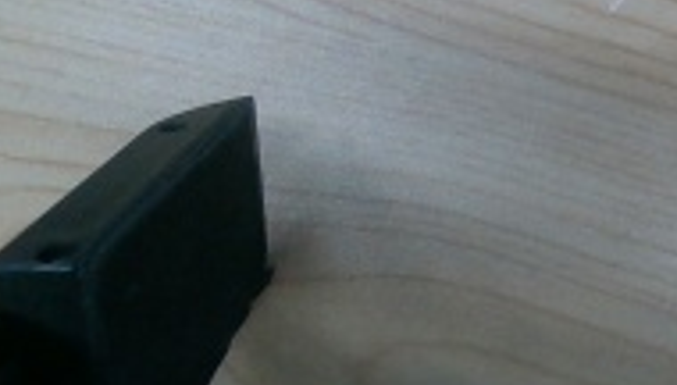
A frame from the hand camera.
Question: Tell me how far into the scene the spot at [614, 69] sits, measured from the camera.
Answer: Approximately 0.106 m.

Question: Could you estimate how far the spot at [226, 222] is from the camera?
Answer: Approximately 0.084 m.

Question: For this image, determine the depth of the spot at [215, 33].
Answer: Approximately 0.121 m.

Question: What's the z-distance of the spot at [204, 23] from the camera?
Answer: Approximately 0.122 m.

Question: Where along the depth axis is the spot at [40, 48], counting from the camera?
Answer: Approximately 0.126 m.

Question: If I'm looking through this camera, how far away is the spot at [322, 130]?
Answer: Approximately 0.111 m.

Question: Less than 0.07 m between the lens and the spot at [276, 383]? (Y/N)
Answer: N.

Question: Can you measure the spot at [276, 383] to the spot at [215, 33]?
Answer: Approximately 0.053 m.

